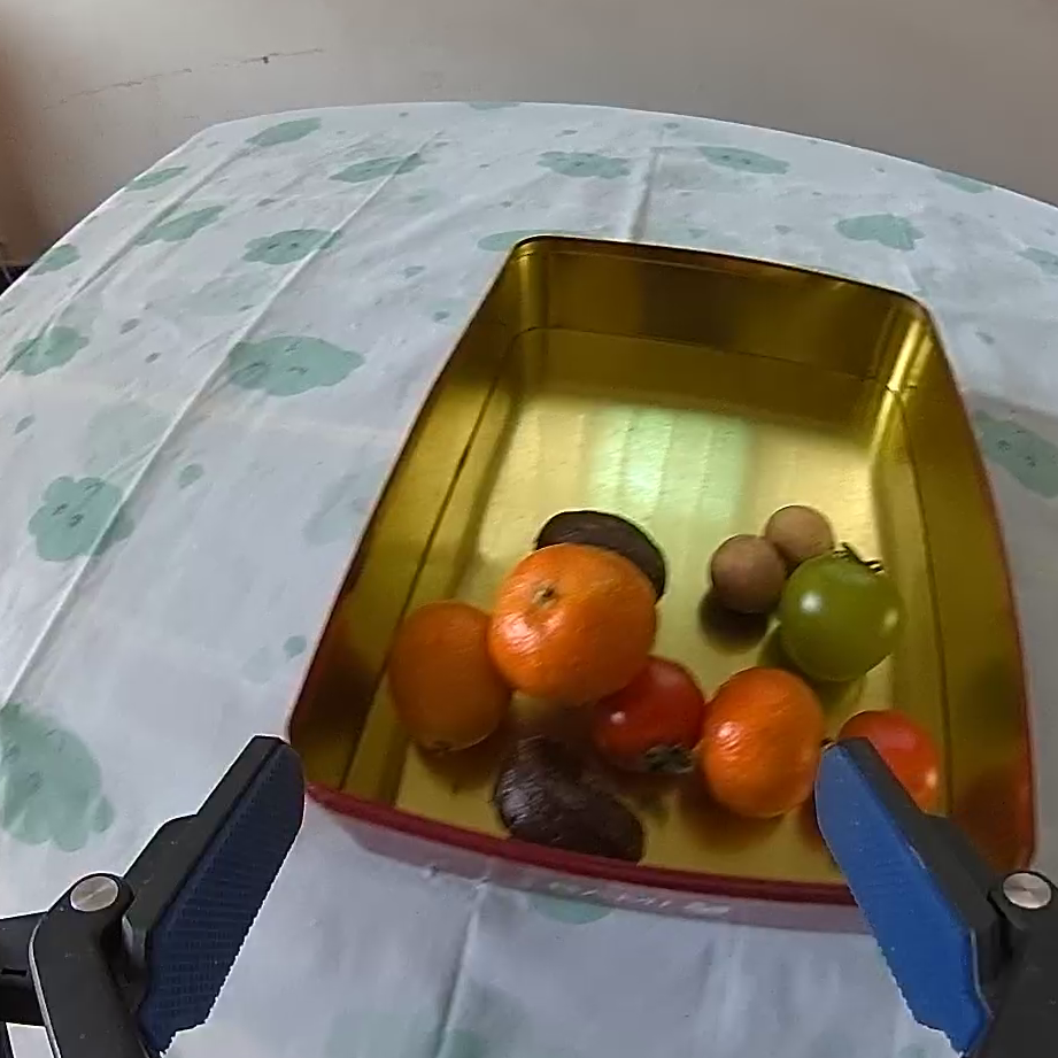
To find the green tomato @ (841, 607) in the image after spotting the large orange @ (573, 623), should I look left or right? right
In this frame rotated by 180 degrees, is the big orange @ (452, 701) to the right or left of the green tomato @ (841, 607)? right
